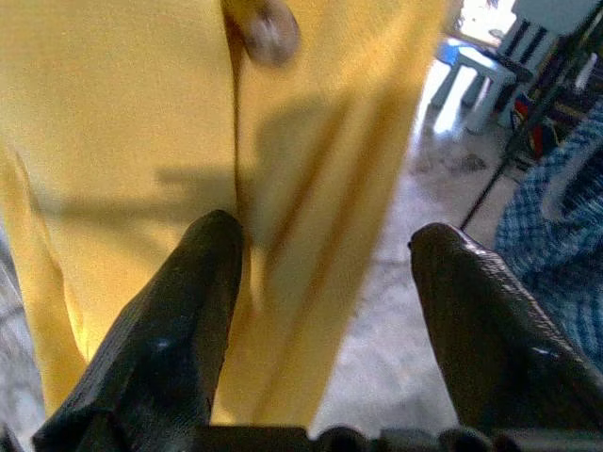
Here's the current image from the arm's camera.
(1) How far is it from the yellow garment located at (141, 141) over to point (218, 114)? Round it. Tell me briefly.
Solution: About 0.02m.
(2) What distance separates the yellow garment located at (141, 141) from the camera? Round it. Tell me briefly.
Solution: Looks like 0.09m.
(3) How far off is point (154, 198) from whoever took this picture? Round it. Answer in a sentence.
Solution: Its depth is about 0.10m.
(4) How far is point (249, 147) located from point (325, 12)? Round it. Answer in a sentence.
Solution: That's roughly 0.03m.
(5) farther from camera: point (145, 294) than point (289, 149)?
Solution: no
